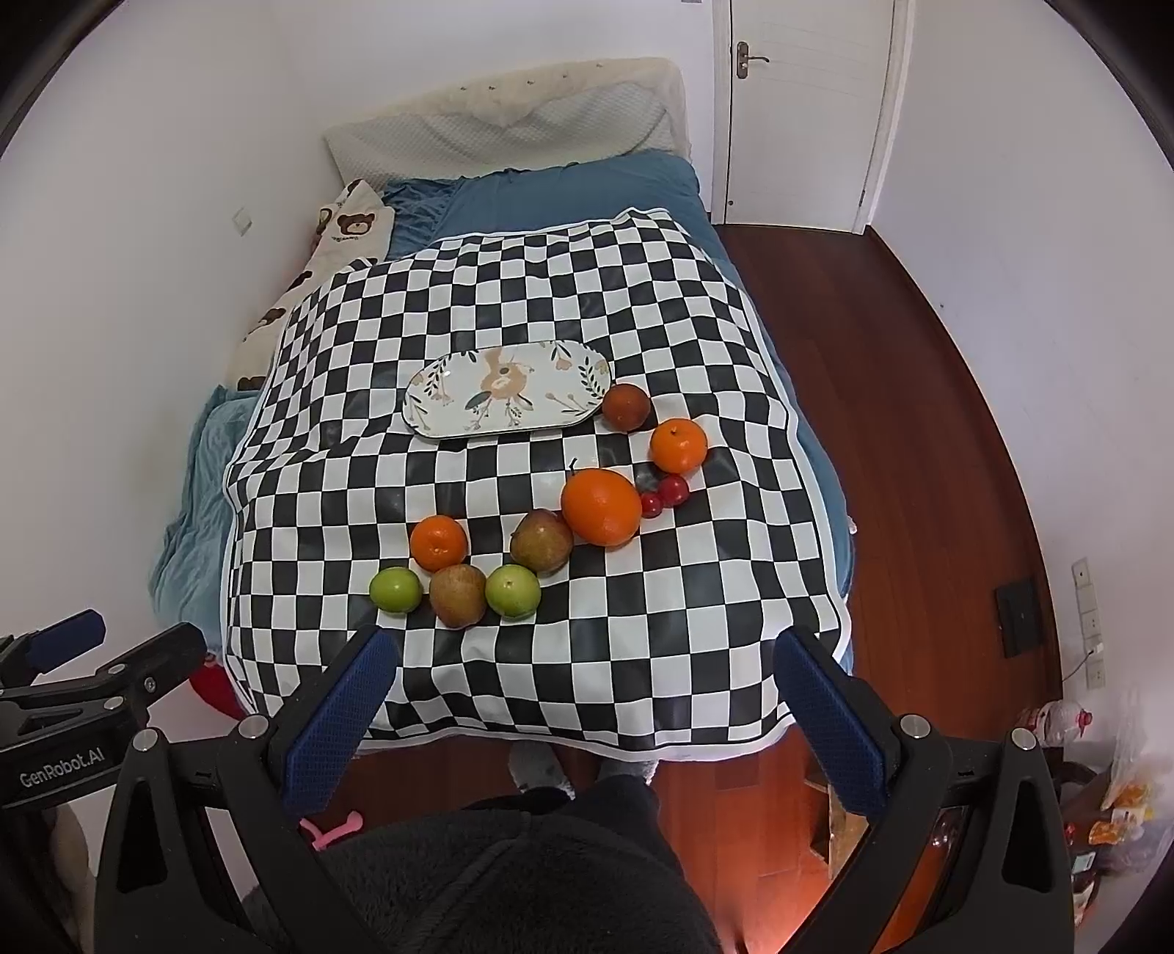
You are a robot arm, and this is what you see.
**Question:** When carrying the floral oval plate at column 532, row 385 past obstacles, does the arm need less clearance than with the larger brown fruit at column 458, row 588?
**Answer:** No

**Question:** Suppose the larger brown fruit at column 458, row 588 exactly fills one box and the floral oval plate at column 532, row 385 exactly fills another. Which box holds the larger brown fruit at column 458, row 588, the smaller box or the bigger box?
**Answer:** The smaller box

